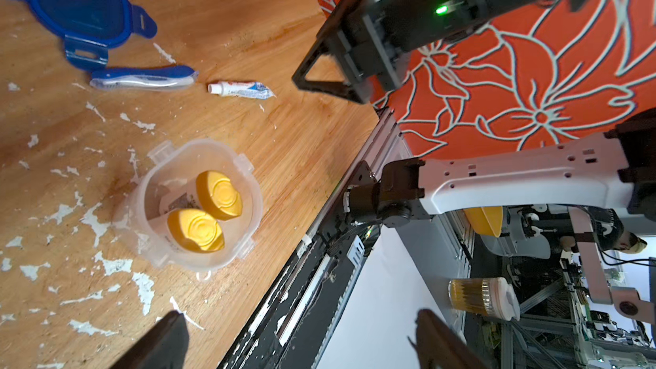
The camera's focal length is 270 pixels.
> Left or right of the gripper: the yellow-capped bottle located at [190, 230]?
left
> What lateral offset do the fingertips have to make up to be aligned with the blue four-tab lid?
219 millimeters left
> If the gripper moves 60 millimeters in the direction it points, is it still short of the yellow-capped bottle located at [190, 230], or not?
yes
